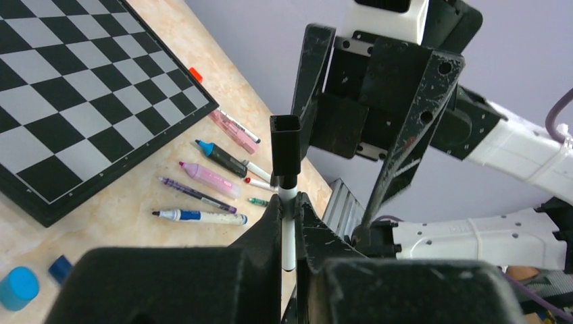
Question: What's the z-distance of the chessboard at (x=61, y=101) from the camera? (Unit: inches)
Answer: It's 11.8 in away.

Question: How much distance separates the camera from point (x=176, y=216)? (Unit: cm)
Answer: The depth is 34.6 cm.

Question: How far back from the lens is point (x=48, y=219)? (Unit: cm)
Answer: Roughly 24.3 cm.

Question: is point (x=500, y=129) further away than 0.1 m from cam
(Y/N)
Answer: Y

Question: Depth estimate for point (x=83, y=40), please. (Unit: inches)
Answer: Close to 14.1 in.

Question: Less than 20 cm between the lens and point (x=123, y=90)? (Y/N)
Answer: N

